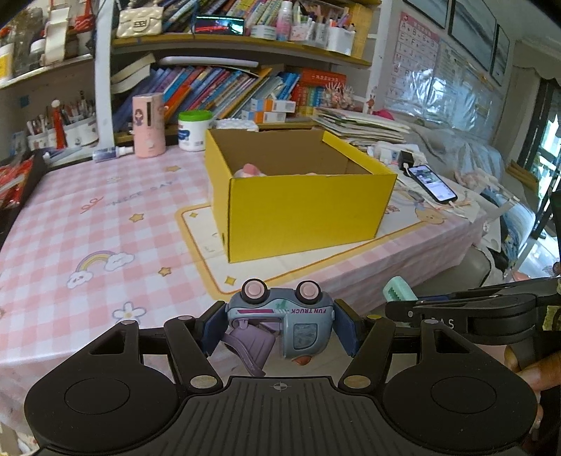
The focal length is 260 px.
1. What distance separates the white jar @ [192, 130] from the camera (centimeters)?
around 59.9 centimeters
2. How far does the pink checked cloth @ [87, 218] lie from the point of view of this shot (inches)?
around 14.3 inches
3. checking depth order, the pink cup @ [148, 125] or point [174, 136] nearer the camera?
the pink cup @ [148, 125]
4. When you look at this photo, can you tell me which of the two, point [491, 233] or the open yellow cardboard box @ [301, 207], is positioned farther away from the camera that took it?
point [491, 233]
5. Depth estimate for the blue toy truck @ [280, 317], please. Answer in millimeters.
around 122 millimeters
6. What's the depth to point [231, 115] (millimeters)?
around 792 millimeters
